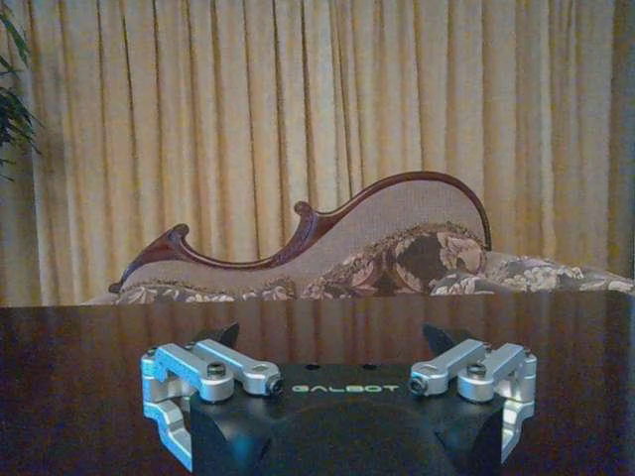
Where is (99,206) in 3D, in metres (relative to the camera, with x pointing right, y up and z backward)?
(-1.282, 0.201, -2.312)

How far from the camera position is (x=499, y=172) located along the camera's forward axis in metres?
2.188

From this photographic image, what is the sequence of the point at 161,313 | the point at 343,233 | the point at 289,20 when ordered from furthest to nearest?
the point at 289,20, the point at 343,233, the point at 161,313

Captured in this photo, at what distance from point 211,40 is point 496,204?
187.5 cm

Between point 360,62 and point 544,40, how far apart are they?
1.011 m

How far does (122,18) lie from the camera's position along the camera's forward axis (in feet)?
7.277

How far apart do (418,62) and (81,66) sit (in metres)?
1.944

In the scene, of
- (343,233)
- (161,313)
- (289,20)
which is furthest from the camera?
(289,20)

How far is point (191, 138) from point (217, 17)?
700 millimetres

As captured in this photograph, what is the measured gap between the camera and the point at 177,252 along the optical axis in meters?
1.751

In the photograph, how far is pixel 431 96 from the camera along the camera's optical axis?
2.182m

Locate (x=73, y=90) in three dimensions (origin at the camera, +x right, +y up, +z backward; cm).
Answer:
(-140.8, 87.9, -225.6)

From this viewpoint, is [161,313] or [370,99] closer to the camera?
[161,313]

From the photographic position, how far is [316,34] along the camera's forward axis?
214.2cm

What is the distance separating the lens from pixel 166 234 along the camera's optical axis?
175.4 cm

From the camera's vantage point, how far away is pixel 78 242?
230.7 centimetres

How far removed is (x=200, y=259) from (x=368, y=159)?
1.100 m

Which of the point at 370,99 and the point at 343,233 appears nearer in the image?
the point at 343,233

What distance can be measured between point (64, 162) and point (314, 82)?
154.3 cm

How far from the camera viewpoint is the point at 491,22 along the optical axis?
2.142 m

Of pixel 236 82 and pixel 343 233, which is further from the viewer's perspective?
pixel 236 82

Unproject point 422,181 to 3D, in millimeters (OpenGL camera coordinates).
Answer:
(470, 252, -1678)

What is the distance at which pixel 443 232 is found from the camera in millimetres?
1424
